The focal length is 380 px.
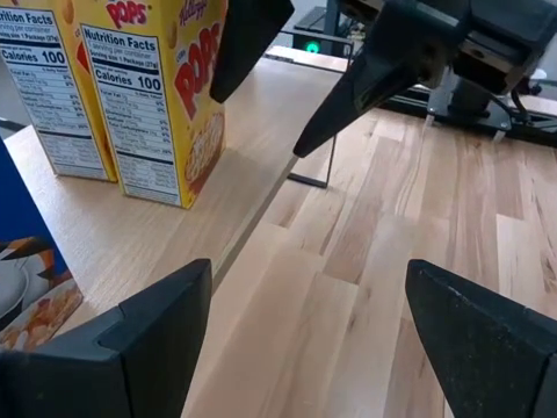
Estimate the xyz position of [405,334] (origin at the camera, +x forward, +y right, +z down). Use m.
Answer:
(0.332, 0.113, 0.112)

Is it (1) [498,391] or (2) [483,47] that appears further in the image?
(2) [483,47]

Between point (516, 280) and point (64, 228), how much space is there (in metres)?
0.410

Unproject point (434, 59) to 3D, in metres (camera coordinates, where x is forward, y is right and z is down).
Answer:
(0.155, 0.065, -0.062)

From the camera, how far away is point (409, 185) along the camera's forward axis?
0.492 m

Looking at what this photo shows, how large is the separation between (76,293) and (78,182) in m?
0.093

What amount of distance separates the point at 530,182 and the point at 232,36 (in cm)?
48.9

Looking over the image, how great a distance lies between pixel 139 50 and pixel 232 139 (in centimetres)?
12.3

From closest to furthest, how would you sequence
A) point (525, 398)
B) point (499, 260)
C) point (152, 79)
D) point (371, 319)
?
point (525, 398) < point (152, 79) < point (371, 319) < point (499, 260)

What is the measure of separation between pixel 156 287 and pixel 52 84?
0.161 m

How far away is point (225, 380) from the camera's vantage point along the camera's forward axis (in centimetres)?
29.7

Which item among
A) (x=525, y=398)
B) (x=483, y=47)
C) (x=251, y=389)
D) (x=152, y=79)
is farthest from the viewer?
(x=251, y=389)

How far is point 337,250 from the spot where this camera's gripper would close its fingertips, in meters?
0.298

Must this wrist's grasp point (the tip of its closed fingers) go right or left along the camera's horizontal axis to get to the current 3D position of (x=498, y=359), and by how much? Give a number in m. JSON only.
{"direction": "right", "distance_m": 0.030}

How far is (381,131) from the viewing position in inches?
23.11

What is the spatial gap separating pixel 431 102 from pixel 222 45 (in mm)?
520

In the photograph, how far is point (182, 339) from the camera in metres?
0.082

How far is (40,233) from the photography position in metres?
0.139

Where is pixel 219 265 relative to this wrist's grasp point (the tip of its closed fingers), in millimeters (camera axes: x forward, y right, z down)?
(86, -41, 9)

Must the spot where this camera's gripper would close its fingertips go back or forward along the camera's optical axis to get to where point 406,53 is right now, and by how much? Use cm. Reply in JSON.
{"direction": "forward", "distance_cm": 4.3}

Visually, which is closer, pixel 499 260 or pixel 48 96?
pixel 48 96

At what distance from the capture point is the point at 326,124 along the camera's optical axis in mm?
172

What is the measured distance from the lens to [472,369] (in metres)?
0.076

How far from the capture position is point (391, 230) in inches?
16.86

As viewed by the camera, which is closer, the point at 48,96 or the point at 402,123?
the point at 48,96

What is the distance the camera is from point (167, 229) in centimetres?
21.1

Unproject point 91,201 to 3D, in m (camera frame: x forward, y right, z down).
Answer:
(0.225, -0.112, -0.004)
